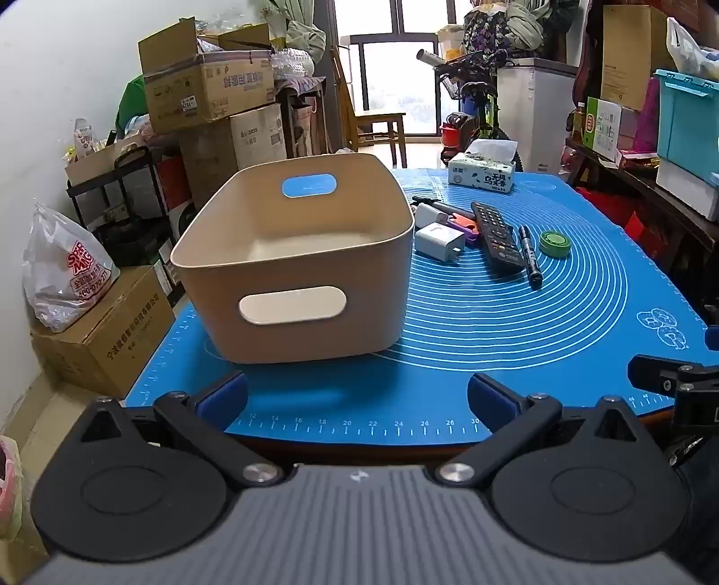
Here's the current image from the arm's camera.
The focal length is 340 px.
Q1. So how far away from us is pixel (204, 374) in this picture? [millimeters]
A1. 297 millimeters

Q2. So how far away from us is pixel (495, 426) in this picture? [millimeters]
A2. 108 millimeters

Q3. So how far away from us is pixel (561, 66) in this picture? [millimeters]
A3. 1116 millimeters

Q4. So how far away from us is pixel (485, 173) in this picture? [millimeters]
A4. 627 millimeters

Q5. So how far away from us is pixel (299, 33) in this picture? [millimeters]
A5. 1563 millimeters

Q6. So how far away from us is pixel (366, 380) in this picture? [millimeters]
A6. 285 millimeters

